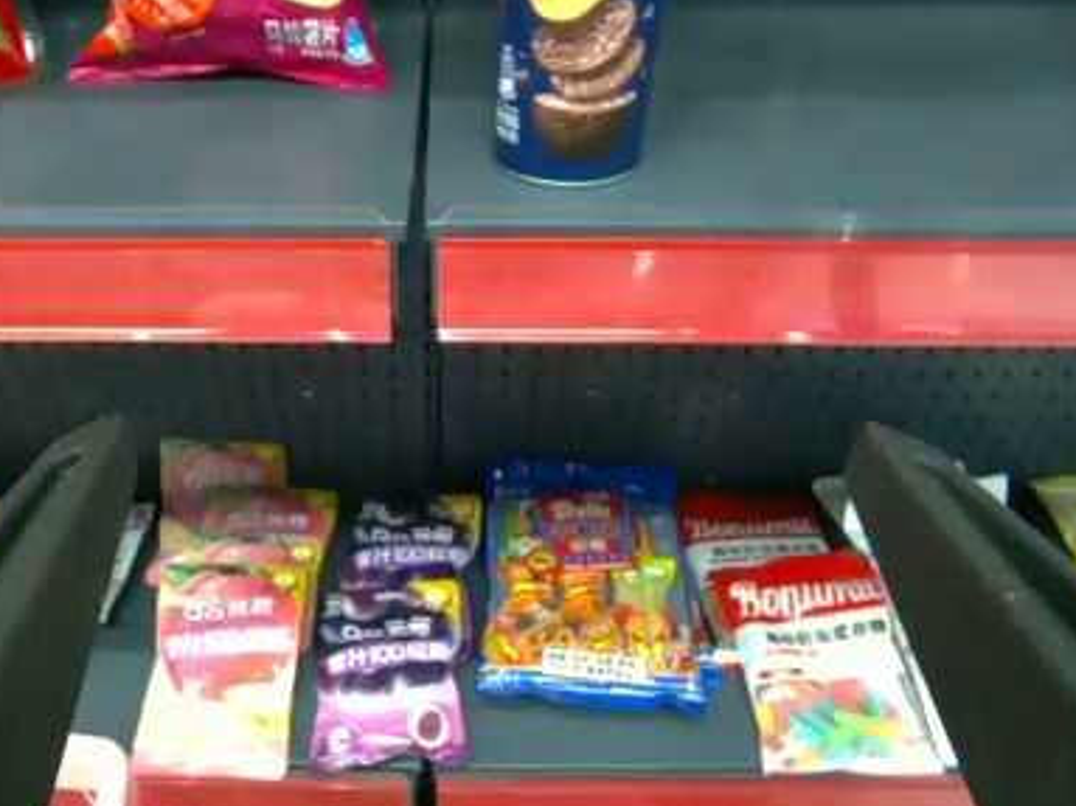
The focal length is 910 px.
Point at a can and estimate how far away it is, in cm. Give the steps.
Location: (577, 15)
Edges: (499, 76), (651, 79)
Span in the image = √((651 - 499)² + (79 - 76)²) = 152 px
True span ≈ 6.0 cm
Distance = focal length · true span / span in the image = 910 · 6.0 / 152 = 35.9 cm
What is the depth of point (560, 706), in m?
0.662
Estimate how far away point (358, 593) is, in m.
0.727
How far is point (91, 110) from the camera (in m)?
0.453
